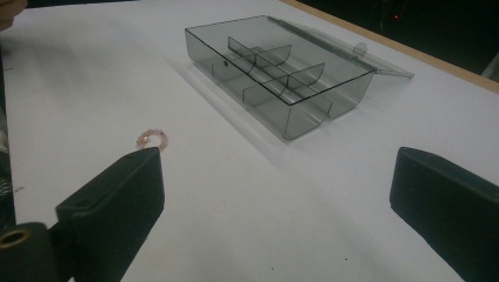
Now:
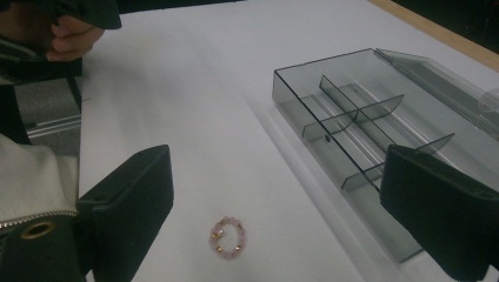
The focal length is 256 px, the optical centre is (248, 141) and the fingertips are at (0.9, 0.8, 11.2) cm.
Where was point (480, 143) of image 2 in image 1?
[338, 65]
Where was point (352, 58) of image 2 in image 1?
[250, 23]
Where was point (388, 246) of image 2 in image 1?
[280, 132]
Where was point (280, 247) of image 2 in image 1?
[197, 143]
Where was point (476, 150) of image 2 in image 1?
[337, 72]
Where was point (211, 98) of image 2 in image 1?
[135, 61]
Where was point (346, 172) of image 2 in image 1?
[243, 85]
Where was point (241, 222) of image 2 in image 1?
[163, 132]
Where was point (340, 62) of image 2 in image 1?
[242, 27]
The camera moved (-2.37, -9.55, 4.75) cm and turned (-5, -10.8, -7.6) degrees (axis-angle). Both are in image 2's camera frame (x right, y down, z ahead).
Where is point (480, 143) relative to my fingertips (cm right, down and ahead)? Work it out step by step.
In image 1: (338, 65)
Lens distortion: small
With the camera's turn undone = (338, 65) rotated by (5, 10.8, 7.6) degrees = (413, 49)
Disparity in y = 49 - 143 = -94 px
Pixels from centre = 49 - 141 = -92 px
Depth = (focal length * move down - pixels from centre * move ahead) / disparity = (256 * (-9.55) - (-92) * 4.75) / (-94) = (-2444.8 - (-437)) / (-94) = -2007.8 / (-94) = 21.4 cm
Right of the camera: about 19.6 cm
Down from the camera: about 0.2 cm
Offset = (right, down, depth) - fingertips = (19.6, 0.2, 21.4) - (0.9, 0.8, 11.2) = (18.7, -0.6, 10.2) cm
Is that point where the fingertips would close? no
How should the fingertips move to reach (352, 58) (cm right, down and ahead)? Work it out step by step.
In image 1: (250, 23)
Lens distortion: small
With the camera's turn undone = (250, 23) rotated by (5, 10.8, 7.6) degrees = (319, -4)
Disparity in y = -4 - 58 = -62 px
Pixels from centre = -4 - 141 = -145 px
Depth = (focal length * move down - pixels from centre * move ahead) / disparity = (256 * (-9.55) - (-145) * 4.75) / (-62) = (-2444.8 - (-688.75)) / (-62) = -1756.05 / (-62) = 28.3 cm
Right of the camera: about 11.5 cm
Down from the camera: about -9.3 cm
Offset = (right, down, depth) - fingertips = (11.5, -9.3, 28.3) - (0.9, 0.8, 11.2) = (10.6, -10.1, 17.1) cm
Is that point where the fingertips would close? no
